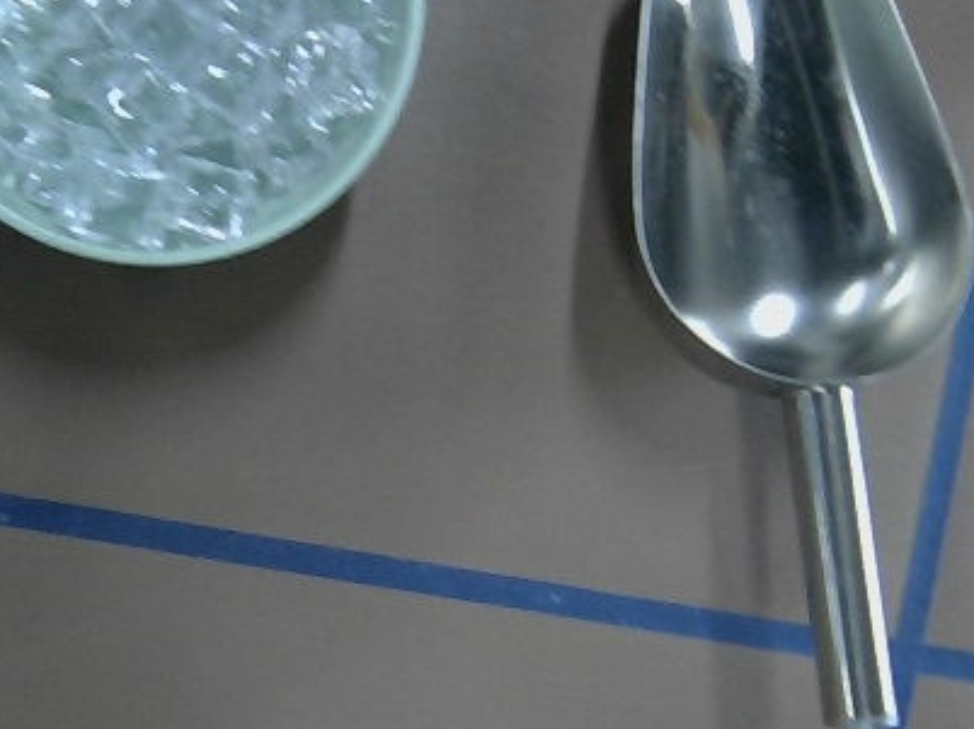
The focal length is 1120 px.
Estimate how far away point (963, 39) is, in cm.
36.0
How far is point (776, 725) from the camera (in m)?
0.358
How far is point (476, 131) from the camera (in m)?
0.344
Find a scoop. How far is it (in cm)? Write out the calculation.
Pixel: (805, 228)
Opposite edges: (706, 362), (969, 262)
Size in the image = sqrt((969 - 706)^2 + (362 - 262)^2) = 281 px
Real size: about 8.1 cm
Distance from the camera = focal length * real size / size in the image = 1120 * 8.1 / 281 = 32.3 cm
